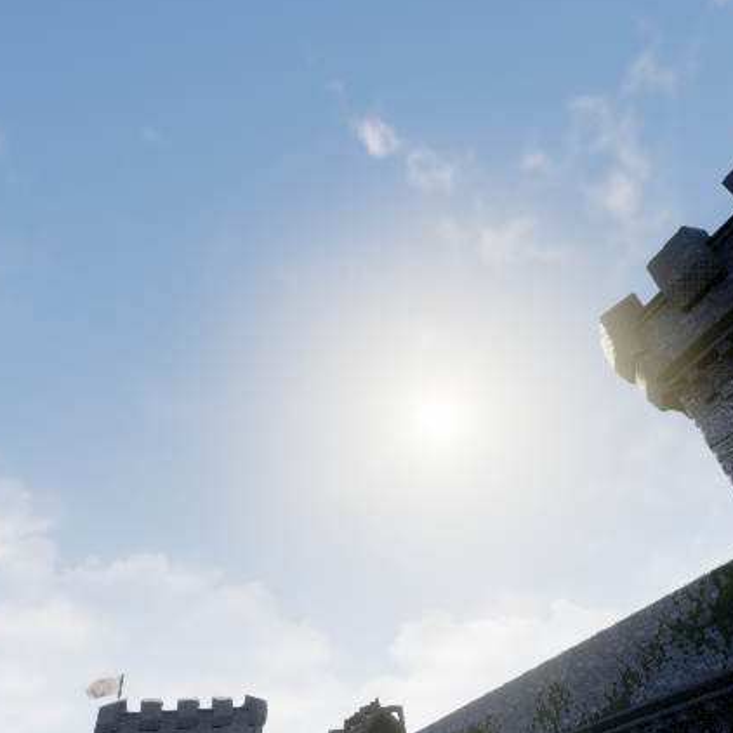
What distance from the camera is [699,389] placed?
13826 mm

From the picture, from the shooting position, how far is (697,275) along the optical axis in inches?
548

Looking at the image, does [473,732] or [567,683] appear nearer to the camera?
[567,683]

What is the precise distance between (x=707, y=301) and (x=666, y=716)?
476 inches

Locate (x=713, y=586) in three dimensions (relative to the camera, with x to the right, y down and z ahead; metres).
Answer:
(9.91, 6.31, 14.70)

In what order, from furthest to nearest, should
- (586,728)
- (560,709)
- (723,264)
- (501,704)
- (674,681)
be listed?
(501,704) > (560,709) > (586,728) > (674,681) > (723,264)

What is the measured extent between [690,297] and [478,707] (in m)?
19.1

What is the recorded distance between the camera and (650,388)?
1487cm

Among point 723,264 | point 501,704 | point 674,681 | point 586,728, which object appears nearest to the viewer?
point 723,264

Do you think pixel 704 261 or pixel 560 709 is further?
pixel 560 709

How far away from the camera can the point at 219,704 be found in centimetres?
3985

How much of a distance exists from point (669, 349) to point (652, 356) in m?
0.55

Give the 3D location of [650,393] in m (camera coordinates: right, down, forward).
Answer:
(7.91, 0.83, 15.02)

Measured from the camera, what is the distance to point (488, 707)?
863 inches

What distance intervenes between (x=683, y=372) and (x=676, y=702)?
976 cm

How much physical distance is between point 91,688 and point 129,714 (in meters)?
8.54

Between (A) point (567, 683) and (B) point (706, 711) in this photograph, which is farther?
(A) point (567, 683)

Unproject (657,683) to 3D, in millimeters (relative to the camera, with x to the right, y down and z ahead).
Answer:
(8877, 9682, 15399)

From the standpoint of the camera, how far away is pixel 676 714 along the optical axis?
14714 millimetres

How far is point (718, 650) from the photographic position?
1407 centimetres

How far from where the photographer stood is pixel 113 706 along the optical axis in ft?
123

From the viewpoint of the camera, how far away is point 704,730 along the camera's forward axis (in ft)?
46.7

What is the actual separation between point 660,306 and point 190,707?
41.7m
